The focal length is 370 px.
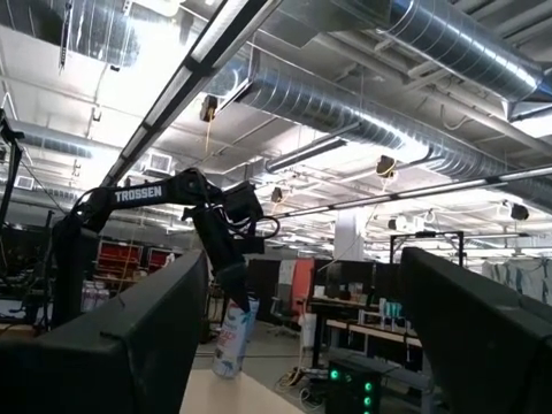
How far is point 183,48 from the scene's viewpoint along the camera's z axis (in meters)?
2.38

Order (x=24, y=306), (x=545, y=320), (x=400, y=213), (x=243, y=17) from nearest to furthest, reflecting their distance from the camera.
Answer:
(x=545, y=320), (x=243, y=17), (x=24, y=306), (x=400, y=213)

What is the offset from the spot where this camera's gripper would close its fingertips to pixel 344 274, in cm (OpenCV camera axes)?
(78.8, 76.6, 428.1)

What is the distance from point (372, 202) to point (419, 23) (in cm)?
316.7

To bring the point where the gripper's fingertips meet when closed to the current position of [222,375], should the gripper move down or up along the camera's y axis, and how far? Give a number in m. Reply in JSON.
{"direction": "down", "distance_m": 0.302}

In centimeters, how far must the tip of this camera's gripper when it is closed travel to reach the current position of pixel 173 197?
63.5

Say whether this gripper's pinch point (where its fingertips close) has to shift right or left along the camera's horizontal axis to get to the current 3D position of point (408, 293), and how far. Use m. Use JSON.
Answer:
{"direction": "right", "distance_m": 0.028}

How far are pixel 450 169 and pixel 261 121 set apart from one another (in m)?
2.01

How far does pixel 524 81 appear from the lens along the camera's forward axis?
7.591ft

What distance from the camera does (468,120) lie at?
350.9cm

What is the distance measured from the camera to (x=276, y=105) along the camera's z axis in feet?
9.44

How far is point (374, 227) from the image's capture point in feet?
16.46

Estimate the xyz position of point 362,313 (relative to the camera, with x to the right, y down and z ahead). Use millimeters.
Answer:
(861, 1057, 3740)

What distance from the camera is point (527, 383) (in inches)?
2.47

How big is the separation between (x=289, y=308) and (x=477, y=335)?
15.308 feet

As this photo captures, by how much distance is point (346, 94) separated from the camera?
3.01 meters

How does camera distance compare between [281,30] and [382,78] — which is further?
[382,78]

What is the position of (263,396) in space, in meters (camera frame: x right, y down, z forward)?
(-0.020, 0.312, 0.615)

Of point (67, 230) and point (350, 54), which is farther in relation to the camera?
point (350, 54)

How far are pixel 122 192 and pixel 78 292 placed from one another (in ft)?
0.66

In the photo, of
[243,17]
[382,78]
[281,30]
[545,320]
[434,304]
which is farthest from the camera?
[382,78]

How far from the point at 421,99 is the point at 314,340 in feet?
8.74

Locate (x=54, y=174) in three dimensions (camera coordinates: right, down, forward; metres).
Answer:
(-2.720, -0.403, 4.482)

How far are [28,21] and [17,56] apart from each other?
1.33 m

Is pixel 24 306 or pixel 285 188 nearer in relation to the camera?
pixel 24 306

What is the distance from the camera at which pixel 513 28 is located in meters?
2.45

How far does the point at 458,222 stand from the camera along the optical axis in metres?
4.99
